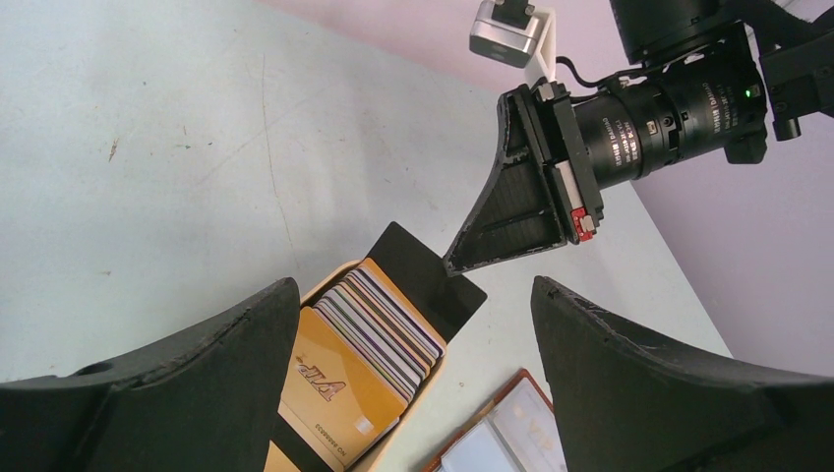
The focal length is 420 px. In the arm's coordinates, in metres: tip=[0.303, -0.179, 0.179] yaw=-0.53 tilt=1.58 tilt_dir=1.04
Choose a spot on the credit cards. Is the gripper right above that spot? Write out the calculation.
Credit cards: at (379, 320)
Going straight down, the gripper lands at: (275, 419)
Gap right in the image ≈ 0.044 m
Gap up in the image ≈ 0.059 m
Image right, in the arm's axes = (cos(yaw), sin(yaw)) = (cos(-0.53), sin(-0.53)) = (0.863, -0.506)
Image up, in the arm's axes = (-sin(yaw), cos(yaw)) = (0.506, 0.863)
Move = gap right * image right + gap up * image up = 0.044 * (0.863, -0.506) + 0.059 * (0.506, 0.863) = (0.068, 0.029) m
New position = tip + move = (0.303, -0.179) + (0.068, 0.029) = (0.371, -0.150) m
Distance to move = sqrt(0.068^2 + 0.029^2) = 0.074 m
Lined up (within 0.02 m)? 0.074 >= 0.02, so no
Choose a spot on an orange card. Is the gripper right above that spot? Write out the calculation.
Orange card: at (334, 379)
Going straight down, the gripper lands at: (275, 419)
Gap right in the image ≈ 0.018 m
Gap up in the image ≈ 0.014 m
Image right, in the arm's axes = (cos(yaw), sin(yaw)) = (cos(-0.53), sin(-0.53)) = (0.863, -0.506)
Image up, in the arm's axes = (-sin(yaw), cos(yaw)) = (0.506, 0.863)
Move = gap right * image right + gap up * image up = 0.018 * (0.863, -0.506) + 0.014 * (0.506, 0.863) = (0.023, 0.003) m
New position = tip + move = (0.303, -0.179) + (0.023, 0.003) = (0.326, -0.176) m
Distance to move = sqrt(0.023^2 + 0.003^2) = 0.023 m
Lined up (within 0.02 m)? 0.023 >= 0.02, so no
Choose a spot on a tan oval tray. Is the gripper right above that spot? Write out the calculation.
Tan oval tray: at (320, 285)
Going straight down, the gripper lands at: (275, 419)
Gap right in the image ≈ 0.000 m
Gap up in the image ≈ 0.074 m
Image right, in the arm's axes = (cos(yaw), sin(yaw)) = (cos(-0.53), sin(-0.53)) = (0.863, -0.506)
Image up, in the arm's axes = (-sin(yaw), cos(yaw)) = (0.506, 0.863)
Move = gap right * image right + gap up * image up = 0.000 * (0.863, -0.506) + 0.074 * (0.506, 0.863) = (0.037, 0.064) m
New position = tip + move = (0.303, -0.179) + (0.037, 0.064) = (0.340, -0.115) m
Distance to move = sqrt(0.037^2 + 0.064^2) = 0.074 m
Lined up (within 0.02 m)? 0.074 >= 0.02, so no
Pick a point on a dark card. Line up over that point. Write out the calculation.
Dark card: at (423, 275)
Going straight down, the gripper lands at: (275, 419)
Gap right in the image ≈ 0.066 m
Gap up in the image ≈ 0.090 m
Image right, in the arm's axes = (cos(yaw), sin(yaw)) = (cos(-0.53), sin(-0.53)) = (0.863, -0.506)
Image up, in the arm's axes = (-sin(yaw), cos(yaw)) = (0.506, 0.863)
Move = gap right * image right + gap up * image up = 0.066 * (0.863, -0.506) + 0.090 * (0.506, 0.863) = (0.102, 0.044) m
New position = tip + move = (0.303, -0.179) + (0.102, 0.044) = (0.405, -0.135) m
Distance to move = sqrt(0.102^2 + 0.044^2) = 0.111 m
Lined up before the move (within 0.02 m)? 0.111 >= 0.02, so no
